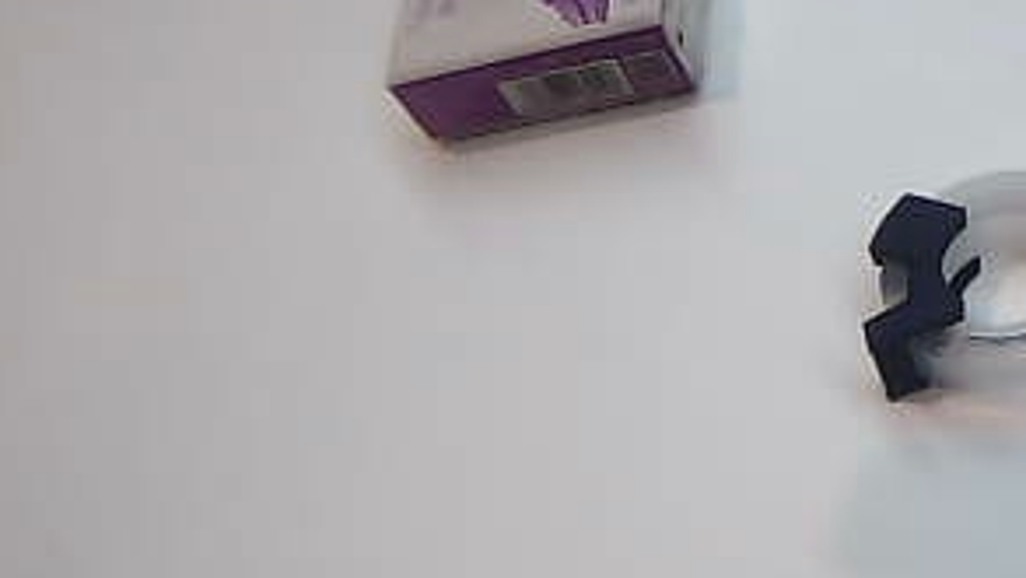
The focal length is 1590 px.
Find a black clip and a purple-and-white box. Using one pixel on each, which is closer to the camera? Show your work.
Black clip: at (912, 239), depth ~ 31.8 cm
Purple-and-white box: at (555, 12), depth ~ 38.2 cm
Depths: 31.8 < 38.2
Answer: black clip
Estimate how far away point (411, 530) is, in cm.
34.6
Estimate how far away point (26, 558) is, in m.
0.384
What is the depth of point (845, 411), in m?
0.322
